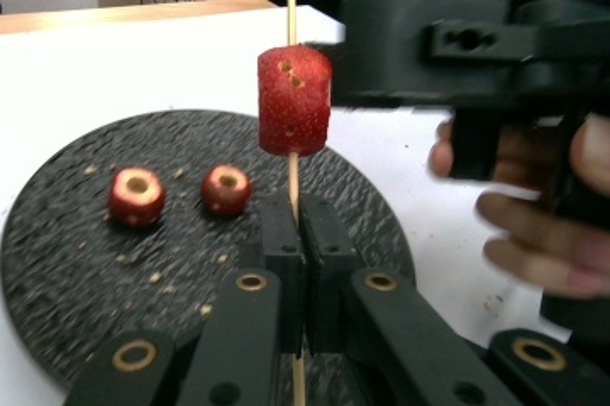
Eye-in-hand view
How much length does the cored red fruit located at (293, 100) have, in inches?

About 1.0 in.

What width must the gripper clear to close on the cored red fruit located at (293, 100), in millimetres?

About 17 mm.

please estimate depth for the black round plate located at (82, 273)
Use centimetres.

About 16.7 cm.

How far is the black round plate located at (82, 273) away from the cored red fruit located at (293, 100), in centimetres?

About 13.2 cm.

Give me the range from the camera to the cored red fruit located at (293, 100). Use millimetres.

About 86 mm.

